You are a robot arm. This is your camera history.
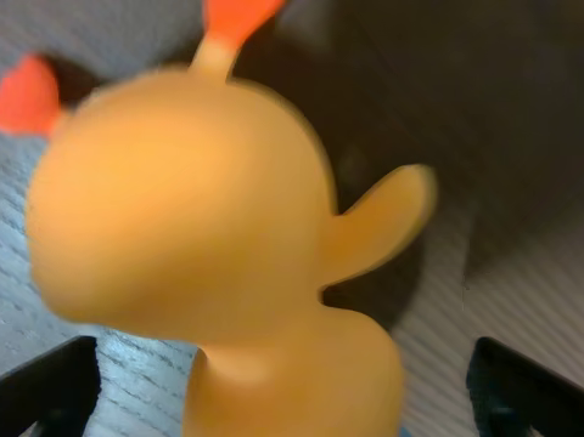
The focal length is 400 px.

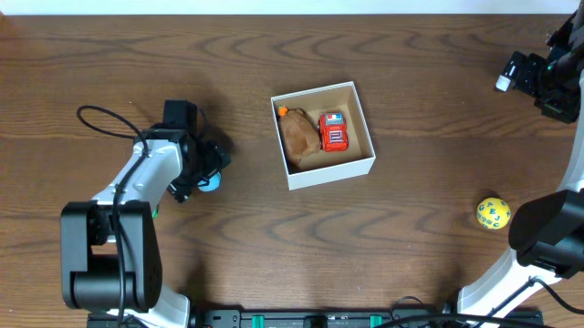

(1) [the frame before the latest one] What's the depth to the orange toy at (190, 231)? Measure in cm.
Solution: 6.5 cm
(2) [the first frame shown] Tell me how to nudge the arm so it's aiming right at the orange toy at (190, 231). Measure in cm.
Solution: 1.4 cm left / 4.2 cm up
